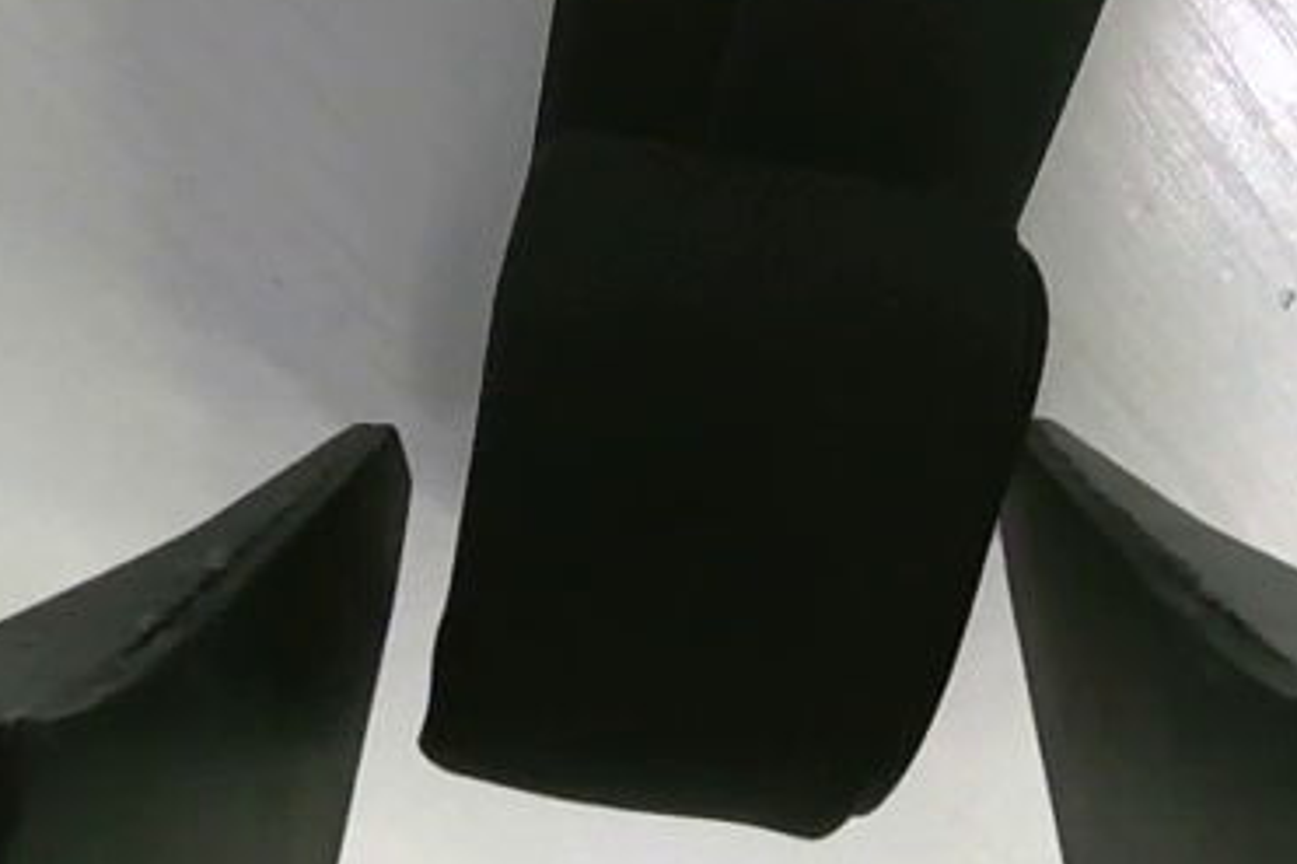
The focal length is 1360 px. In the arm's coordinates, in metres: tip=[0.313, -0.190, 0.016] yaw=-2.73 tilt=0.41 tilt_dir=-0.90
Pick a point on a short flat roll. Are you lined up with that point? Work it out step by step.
Short flat roll: pixel (739, 494)
Where the gripper would land: (688, 452)
Error right in the picture ≈ 0.009 m
Error up in the picture ≈ 0.020 m (measured in the arm's xy plane; from this camera angle, the point appears below the landing spot)
Picture right, in the arm's axes = (cos(yaw), sin(yaw)) = (cos(-2.73), sin(-2.73)) = (-0.916, -0.400)
Picture up, in the arm's axes = (-sin(yaw), cos(yaw)) = (0.400, -0.916)
Move = error right × picture right + error up × picture up = 0.009 × (-0.916, -0.400) + 0.020 × (0.400, -0.916) = (0.000, -0.022) m
New position = tip + move = (0.313, -0.190) + (0.000, -0.022) = (0.313, -0.212) m
Distance to move = √(0.000² + (-0.022)²) = 0.022 m
Lined up (within 0.02 m)? 0.022 ≥ 0.02, so no
